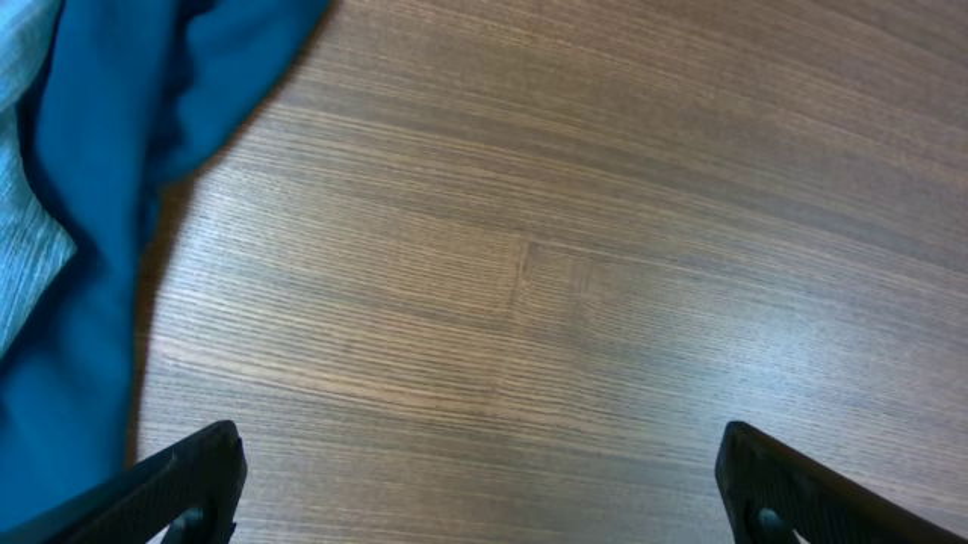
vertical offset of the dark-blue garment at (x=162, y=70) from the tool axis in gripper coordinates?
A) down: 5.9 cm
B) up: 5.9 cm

B

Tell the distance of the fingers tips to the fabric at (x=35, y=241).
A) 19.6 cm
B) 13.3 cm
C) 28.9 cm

A

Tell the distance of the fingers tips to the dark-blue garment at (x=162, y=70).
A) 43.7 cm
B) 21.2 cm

B

